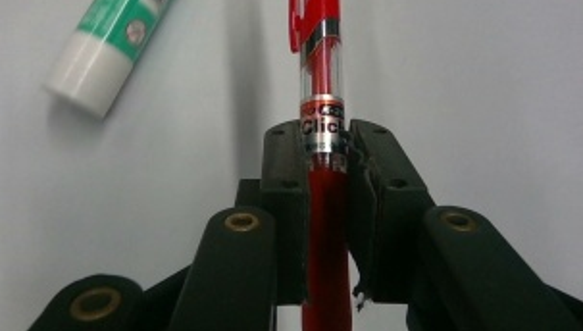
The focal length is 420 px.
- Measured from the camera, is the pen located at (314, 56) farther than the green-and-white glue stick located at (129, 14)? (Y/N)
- N
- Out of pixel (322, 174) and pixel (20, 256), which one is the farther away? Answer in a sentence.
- Between pixel (322, 174) and pixel (20, 256), the one lying at greater depth is pixel (20, 256).
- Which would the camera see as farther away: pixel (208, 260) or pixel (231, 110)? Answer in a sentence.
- Seen from the camera, of pixel (208, 260) and pixel (231, 110) the further one is pixel (231, 110).
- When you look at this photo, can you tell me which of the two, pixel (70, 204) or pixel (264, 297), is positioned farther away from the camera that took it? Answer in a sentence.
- In this photo, of pixel (70, 204) and pixel (264, 297), the more distant one is pixel (70, 204).
